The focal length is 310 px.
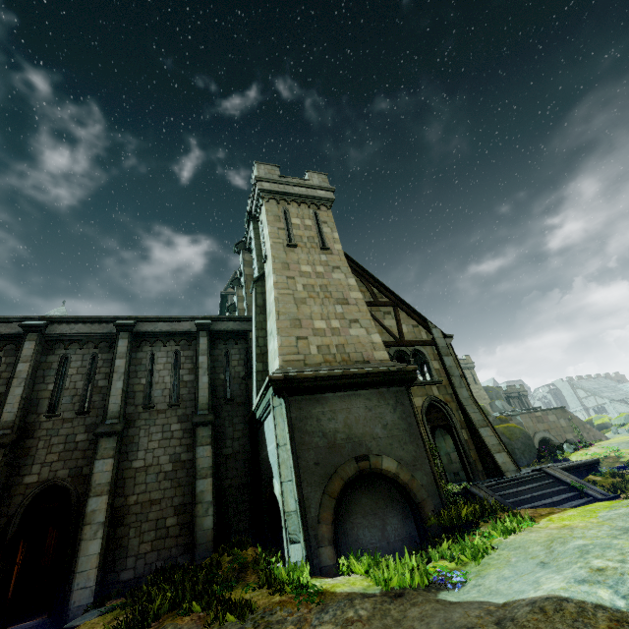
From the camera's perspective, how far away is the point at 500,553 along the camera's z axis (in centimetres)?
636

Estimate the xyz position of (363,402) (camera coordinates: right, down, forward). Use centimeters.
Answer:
(157, 284, 1017)

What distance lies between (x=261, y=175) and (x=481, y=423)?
15608 millimetres

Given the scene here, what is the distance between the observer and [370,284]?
17.4 m

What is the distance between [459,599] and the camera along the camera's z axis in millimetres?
5195

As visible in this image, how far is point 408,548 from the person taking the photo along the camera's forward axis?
8.62 m

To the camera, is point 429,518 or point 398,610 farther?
point 429,518

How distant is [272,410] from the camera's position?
30.7 ft

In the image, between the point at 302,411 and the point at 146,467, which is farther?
the point at 146,467

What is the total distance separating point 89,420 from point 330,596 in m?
11.0

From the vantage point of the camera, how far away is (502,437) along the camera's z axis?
28453 mm

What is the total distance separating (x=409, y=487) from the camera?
916 centimetres

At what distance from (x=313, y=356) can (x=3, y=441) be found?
10512 mm

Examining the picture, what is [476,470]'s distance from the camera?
13.3m

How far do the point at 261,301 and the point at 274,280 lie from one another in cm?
164

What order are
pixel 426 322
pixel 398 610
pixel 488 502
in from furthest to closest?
pixel 426 322 → pixel 488 502 → pixel 398 610

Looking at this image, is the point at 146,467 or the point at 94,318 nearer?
the point at 146,467

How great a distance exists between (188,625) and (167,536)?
596 cm

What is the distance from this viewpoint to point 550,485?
11.6 meters

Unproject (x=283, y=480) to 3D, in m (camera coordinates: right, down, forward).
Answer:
(-0.83, 4.44, 8.43)

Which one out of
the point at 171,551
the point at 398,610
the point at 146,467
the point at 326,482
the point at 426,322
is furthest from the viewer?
the point at 426,322

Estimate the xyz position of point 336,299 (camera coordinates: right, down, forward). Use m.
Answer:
(0.91, -0.63, 12.97)

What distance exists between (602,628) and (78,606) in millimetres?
11947
